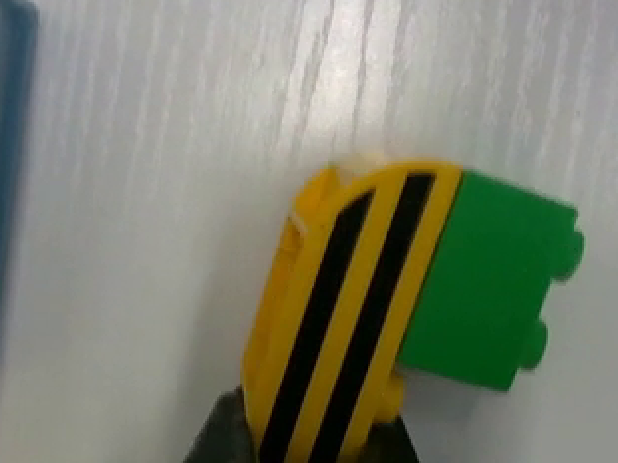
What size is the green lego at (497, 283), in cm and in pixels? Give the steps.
True size ≈ 3.0 cm
Opposite edges: (464, 380), (530, 192)
Apparent size = √((530 - 464)² + (380 - 192)²) = 199 px
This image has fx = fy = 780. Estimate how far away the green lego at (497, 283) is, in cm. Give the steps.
Depth = focal length · true size / apparent size = 780 · 3.0 / 199 = 11.8 cm
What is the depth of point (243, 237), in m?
0.149
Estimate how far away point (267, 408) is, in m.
0.120
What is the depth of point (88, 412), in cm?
15.4
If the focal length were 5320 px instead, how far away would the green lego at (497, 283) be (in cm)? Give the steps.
Depth = focal length · true size / apparent size = 5320 · 3.0 / 199 = 80.2 cm
